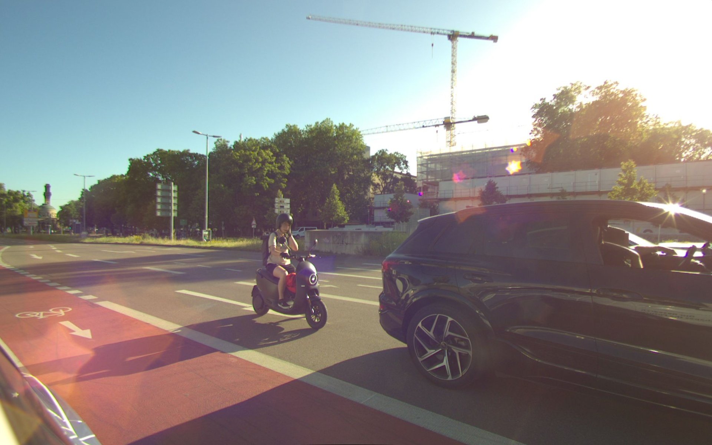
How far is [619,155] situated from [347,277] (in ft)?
180

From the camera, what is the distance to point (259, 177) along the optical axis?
6280 cm

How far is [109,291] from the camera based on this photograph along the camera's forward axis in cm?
884

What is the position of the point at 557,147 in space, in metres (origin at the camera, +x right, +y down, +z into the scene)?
(29.64, -10.26, 53.00)

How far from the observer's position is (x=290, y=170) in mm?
74560

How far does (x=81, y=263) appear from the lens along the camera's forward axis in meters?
16.5

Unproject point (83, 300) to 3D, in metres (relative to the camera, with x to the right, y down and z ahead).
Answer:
(-5.62, 1.61, 7.78)

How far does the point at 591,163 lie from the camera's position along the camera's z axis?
160 ft

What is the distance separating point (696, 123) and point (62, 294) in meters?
75.0

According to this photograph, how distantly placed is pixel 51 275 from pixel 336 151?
6931cm

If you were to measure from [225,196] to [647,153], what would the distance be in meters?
58.1

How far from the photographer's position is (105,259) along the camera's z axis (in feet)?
62.4

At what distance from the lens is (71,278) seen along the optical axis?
36.9 feet

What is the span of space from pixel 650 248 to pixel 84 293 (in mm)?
10491

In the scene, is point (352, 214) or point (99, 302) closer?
point (99, 302)

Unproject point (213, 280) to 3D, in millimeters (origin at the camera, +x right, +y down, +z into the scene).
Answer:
(-3854, 1622, 10441)

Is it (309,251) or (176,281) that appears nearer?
(309,251)

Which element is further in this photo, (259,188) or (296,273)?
(259,188)

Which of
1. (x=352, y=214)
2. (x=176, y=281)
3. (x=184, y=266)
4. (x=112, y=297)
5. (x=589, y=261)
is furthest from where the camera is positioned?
(x=352, y=214)

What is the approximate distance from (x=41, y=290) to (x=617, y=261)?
1164cm

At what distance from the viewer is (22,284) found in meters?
10.2

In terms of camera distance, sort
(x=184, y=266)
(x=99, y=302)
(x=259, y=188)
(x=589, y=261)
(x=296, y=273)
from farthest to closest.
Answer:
1. (x=259, y=188)
2. (x=184, y=266)
3. (x=99, y=302)
4. (x=296, y=273)
5. (x=589, y=261)

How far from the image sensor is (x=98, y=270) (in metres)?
13.6
